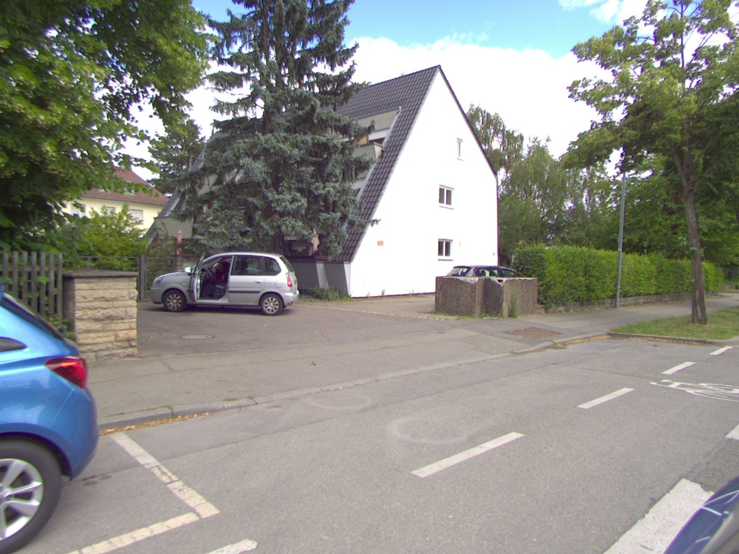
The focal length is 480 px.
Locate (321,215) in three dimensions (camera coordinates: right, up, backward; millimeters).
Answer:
(-1583, 1955, -15486)

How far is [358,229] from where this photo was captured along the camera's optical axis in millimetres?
17483

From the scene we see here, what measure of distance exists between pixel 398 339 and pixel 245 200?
8737mm

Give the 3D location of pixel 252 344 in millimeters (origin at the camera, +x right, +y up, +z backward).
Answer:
(-2052, -1129, -8187)

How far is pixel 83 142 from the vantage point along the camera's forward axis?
20.1ft

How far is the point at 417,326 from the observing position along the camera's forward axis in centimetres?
1140

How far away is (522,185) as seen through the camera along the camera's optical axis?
4267cm

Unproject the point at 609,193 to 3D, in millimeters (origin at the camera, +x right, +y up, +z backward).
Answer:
(16879, 5708, -35143)

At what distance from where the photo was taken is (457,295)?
14.0m

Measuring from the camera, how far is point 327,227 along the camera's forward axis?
617 inches

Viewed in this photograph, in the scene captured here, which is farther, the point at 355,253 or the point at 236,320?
the point at 355,253

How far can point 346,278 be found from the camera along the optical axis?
19.7 metres

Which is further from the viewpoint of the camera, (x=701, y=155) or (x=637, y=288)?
(x=637, y=288)

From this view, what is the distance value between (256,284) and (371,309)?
362cm

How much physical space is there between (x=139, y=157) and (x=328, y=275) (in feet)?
40.9

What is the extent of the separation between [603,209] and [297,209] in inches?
1189

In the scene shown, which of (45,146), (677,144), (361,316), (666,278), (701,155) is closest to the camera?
(45,146)

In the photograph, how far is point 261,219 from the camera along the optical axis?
50.1 ft

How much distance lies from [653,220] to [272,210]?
980 inches

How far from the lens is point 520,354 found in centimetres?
927

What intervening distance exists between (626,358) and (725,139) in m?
8.88

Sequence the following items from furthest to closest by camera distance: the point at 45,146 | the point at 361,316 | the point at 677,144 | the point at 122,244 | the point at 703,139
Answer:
the point at 122,244 → the point at 677,144 → the point at 703,139 → the point at 361,316 → the point at 45,146

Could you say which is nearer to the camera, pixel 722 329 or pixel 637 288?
pixel 722 329
